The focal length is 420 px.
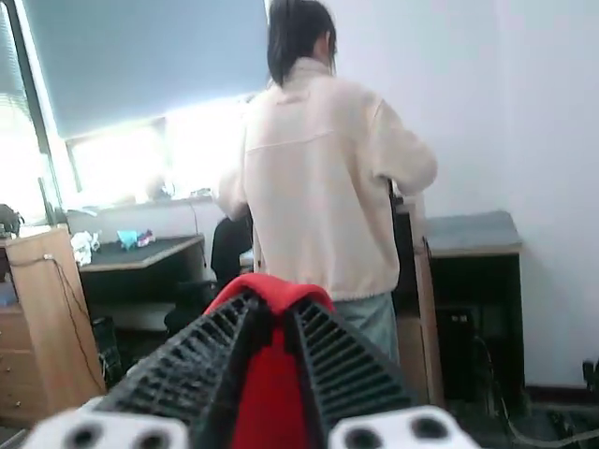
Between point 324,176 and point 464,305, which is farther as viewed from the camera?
point 464,305

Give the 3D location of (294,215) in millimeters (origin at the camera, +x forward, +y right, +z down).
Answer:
(1075, 0, -12)

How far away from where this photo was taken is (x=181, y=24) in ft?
6.81

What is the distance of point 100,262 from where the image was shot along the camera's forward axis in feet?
6.99

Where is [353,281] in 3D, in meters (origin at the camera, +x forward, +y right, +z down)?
(1.067, 0.148, 0.152)

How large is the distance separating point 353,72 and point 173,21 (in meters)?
0.95

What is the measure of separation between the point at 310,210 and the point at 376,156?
8.10 inches

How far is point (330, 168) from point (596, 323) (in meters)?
1.27

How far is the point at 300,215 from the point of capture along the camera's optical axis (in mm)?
1069

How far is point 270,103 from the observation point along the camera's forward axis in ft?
3.53

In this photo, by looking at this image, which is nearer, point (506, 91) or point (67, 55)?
point (506, 91)

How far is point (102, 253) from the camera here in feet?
7.57

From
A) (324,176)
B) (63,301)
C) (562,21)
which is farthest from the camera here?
(63,301)

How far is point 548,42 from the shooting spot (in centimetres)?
149.6

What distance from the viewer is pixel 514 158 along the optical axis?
1614 millimetres

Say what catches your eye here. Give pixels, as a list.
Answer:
- red shirt (271, 375)

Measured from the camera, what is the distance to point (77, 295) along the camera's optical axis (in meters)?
1.94

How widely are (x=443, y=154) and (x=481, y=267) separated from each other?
46.7cm
